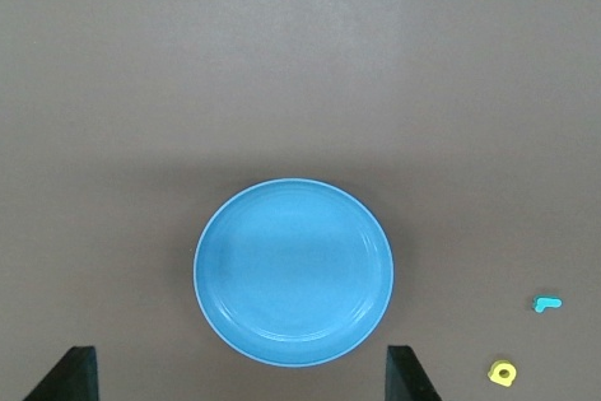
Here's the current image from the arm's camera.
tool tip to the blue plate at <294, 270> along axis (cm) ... 34.0
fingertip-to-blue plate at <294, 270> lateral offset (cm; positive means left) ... -3.1
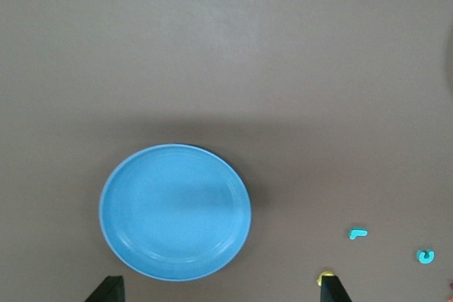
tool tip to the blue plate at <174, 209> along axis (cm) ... 29.4
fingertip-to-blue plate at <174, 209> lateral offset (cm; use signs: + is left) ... 8.7
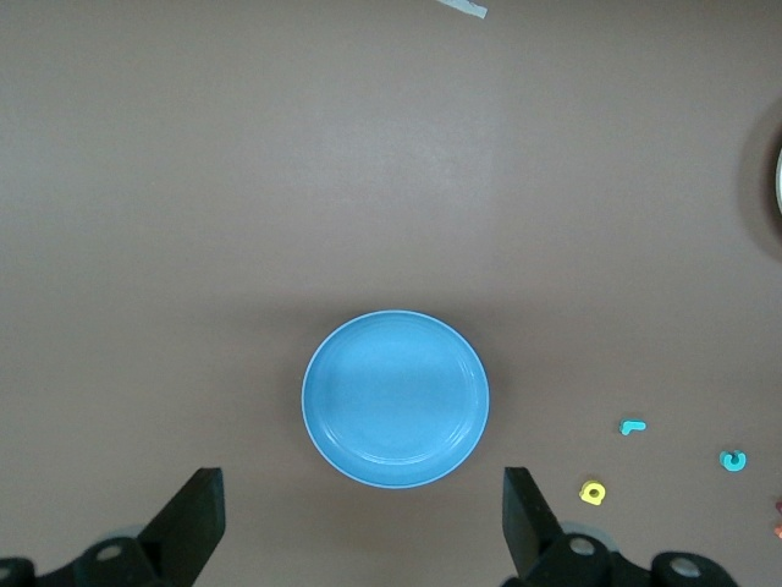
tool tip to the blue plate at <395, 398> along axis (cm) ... 35.0
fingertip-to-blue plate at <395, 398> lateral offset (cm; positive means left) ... -1.0
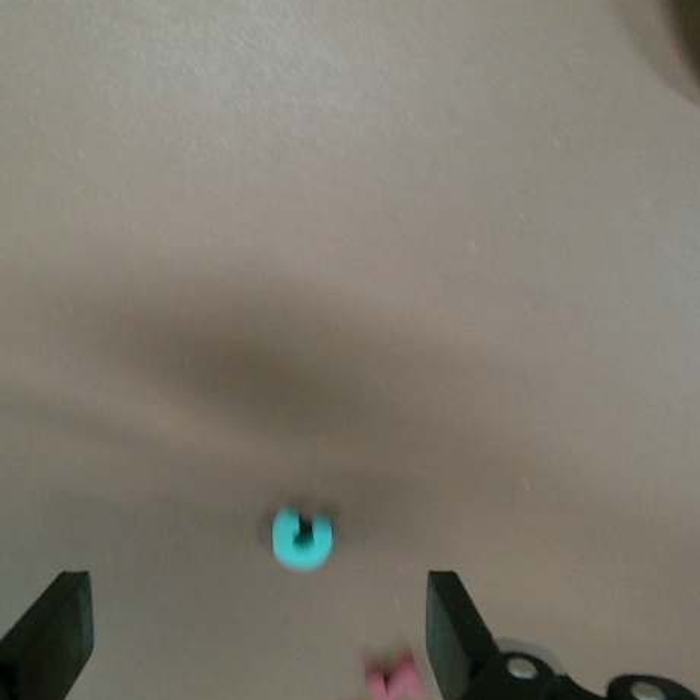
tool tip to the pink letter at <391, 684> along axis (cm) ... 10.4
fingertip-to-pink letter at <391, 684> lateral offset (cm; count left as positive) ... -5.5
